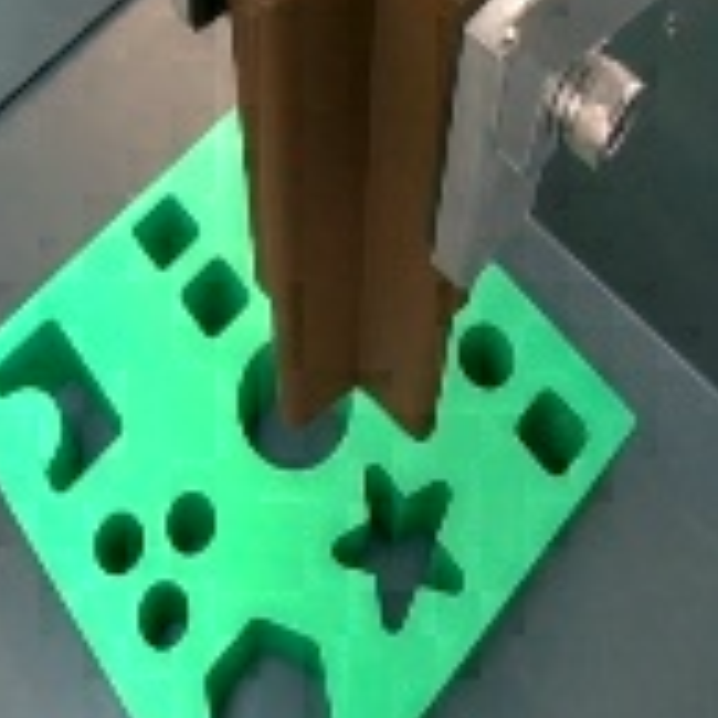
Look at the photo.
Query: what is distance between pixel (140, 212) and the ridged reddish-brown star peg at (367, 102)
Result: 318 mm
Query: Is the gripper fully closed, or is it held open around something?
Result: Held open around a brown piece
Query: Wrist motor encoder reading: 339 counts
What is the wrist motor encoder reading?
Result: 339 counts
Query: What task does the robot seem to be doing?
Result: Inserting a peg into a matching hole
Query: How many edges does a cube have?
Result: 12
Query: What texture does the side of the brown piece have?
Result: Lengthwise ridges and grooves
